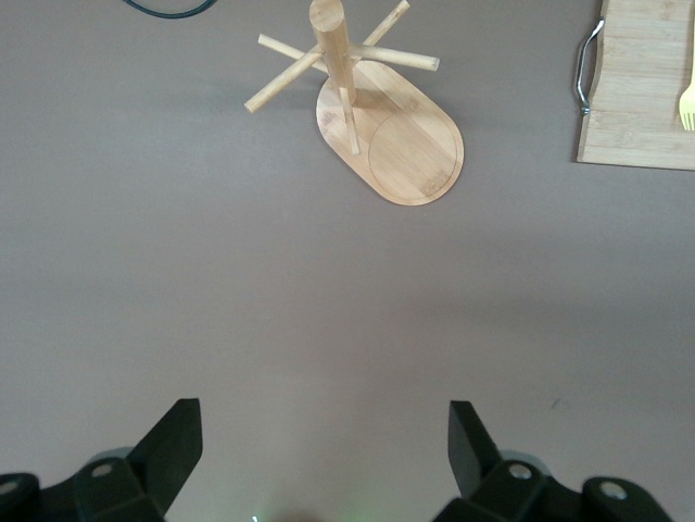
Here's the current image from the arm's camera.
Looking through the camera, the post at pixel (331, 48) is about 0.322 m away.
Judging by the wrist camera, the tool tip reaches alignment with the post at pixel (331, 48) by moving up.
